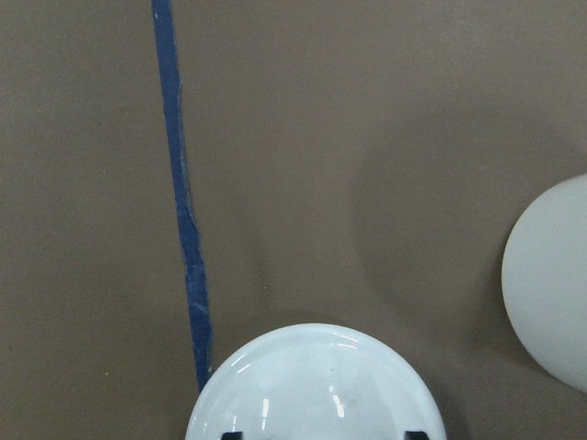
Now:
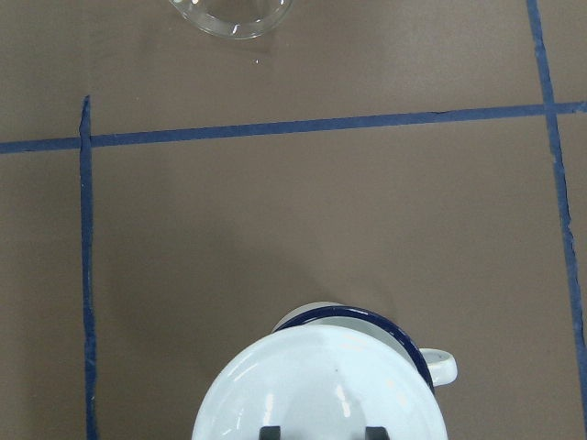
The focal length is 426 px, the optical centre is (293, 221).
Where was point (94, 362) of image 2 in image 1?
[206, 307]
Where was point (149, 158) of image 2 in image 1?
out of view
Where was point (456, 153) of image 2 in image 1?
out of view
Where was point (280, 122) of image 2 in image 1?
out of view
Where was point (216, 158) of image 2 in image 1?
out of view
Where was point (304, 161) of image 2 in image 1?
out of view
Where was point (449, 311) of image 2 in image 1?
out of view
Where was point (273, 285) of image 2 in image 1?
[499, 155]
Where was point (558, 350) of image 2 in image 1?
out of view
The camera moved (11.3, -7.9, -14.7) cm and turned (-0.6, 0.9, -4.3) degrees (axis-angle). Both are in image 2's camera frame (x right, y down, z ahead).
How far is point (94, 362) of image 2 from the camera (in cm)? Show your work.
In image 1: (206, 307)
Lens distortion: small
With the camera's turn undone = (206, 307) rotated by (0.6, -0.9, 4.3) degrees = (193, 296)
Shift in x = 193 - 94 = 99 px
Pixels from centre = 193 - 293 = -100 px
Depth = (focal length * move right - pixels from centre * move ahead) / shift = (426 * 11.3 - (-100) * (-14.7)) / 99 = (4813.8 - 1470) / 99 = 3343.8 / 99 = 33.8 cm
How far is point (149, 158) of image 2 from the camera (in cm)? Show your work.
In image 1: out of view, so can't triangulate
Depth by eye ≈ 35.7 cm
